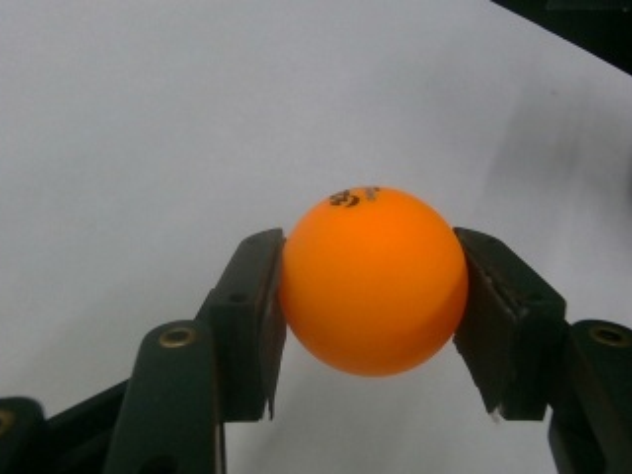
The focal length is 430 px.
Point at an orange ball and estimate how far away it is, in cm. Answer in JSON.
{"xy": [374, 283], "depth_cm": 6.7}
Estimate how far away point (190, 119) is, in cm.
21.1
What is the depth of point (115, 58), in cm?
22.1
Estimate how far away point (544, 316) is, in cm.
6.6
